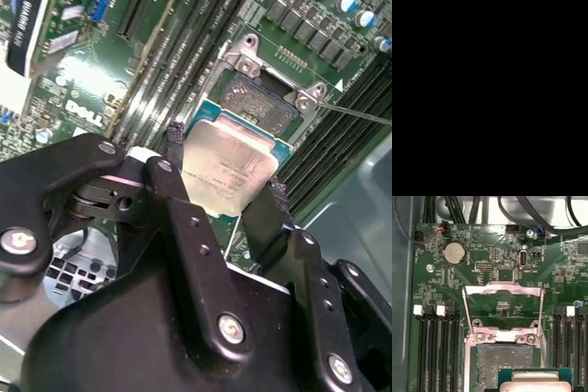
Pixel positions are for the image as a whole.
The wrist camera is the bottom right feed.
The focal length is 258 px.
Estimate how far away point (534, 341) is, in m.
0.235
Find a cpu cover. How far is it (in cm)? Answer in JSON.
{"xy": [502, 288], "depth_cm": 24.2}
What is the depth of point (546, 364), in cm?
23.8
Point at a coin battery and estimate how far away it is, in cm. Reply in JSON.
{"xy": [453, 252], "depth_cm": 24.0}
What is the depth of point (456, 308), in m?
0.242
